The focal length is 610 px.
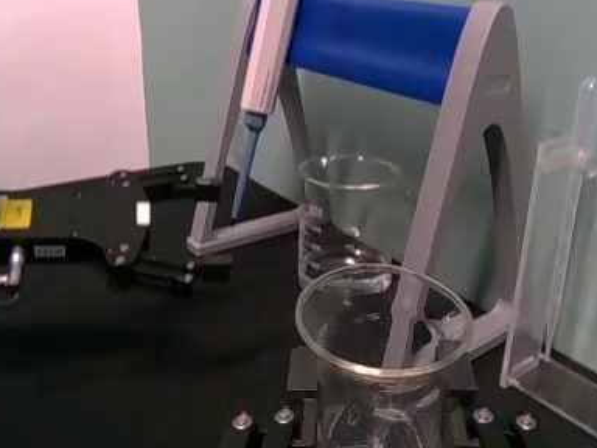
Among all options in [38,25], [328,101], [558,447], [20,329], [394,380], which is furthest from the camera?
[38,25]

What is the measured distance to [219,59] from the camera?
33.30 inches

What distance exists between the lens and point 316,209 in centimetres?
51.3

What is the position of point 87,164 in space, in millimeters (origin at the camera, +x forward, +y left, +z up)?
(1079, 359, 105)

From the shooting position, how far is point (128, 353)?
0.487m

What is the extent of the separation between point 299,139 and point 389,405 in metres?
0.530

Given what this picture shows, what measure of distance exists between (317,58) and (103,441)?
12.60 inches

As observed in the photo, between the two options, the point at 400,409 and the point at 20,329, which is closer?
the point at 400,409

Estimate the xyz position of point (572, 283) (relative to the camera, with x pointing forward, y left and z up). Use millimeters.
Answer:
(461, -212, -46)

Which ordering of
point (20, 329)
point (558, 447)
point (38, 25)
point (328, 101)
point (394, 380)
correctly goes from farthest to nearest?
point (38, 25) → point (328, 101) → point (20, 329) → point (558, 447) → point (394, 380)

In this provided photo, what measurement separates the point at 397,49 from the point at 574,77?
0.432 ft

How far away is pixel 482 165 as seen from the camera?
507 mm

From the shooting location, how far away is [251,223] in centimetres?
68.3

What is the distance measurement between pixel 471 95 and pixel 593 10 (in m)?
0.120

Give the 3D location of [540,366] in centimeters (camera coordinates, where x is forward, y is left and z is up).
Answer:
(45.8, -18.3, -10.8)

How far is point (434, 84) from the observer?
15.92 inches

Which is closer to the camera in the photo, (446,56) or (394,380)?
(394,380)

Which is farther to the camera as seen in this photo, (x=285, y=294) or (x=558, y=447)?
(x=285, y=294)

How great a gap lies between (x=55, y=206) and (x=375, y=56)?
24.5cm

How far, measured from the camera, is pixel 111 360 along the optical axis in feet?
1.573

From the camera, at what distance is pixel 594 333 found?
45.8 centimetres

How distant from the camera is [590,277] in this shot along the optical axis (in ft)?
1.466

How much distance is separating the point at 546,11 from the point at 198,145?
0.633m
